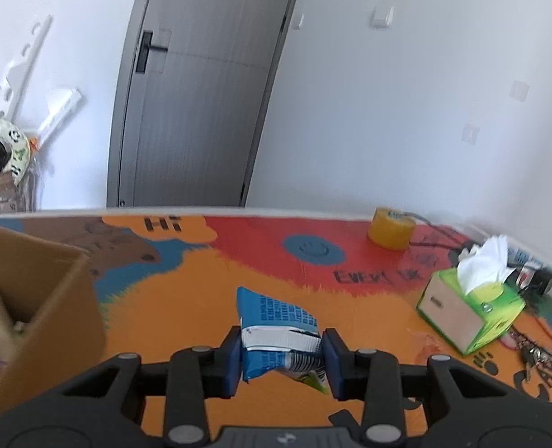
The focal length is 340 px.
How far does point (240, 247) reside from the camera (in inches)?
17.48

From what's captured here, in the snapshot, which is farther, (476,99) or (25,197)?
(25,197)

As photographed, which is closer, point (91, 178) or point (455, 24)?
point (455, 24)

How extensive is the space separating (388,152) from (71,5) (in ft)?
5.374

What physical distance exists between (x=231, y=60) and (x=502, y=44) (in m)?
1.399

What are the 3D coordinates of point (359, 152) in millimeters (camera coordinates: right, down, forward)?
(307, -271, 1217)

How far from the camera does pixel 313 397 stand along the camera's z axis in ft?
0.798

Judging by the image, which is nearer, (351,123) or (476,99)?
(476,99)

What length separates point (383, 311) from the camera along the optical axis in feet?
1.245

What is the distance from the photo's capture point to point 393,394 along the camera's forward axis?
0.073 m

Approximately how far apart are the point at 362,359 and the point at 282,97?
1801mm

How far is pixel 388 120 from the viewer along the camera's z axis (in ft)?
3.563

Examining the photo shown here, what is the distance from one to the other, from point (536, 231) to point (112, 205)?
193.2cm

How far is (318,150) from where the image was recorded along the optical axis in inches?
57.04

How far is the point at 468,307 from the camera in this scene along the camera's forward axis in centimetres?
32.1

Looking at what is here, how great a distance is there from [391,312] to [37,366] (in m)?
0.367

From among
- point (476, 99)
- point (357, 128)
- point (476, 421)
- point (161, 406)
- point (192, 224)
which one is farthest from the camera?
point (357, 128)

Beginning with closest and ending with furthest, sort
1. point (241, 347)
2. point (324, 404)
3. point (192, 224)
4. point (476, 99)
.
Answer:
point (241, 347) < point (324, 404) < point (192, 224) < point (476, 99)

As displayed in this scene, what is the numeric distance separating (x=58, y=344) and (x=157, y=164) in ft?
5.897

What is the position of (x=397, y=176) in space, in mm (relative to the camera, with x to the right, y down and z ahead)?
(395, -161, 1048)

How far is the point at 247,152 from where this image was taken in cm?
201.4

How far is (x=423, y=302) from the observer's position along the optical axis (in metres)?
0.380

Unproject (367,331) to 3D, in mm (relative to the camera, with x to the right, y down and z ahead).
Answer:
(98, 113, 337)
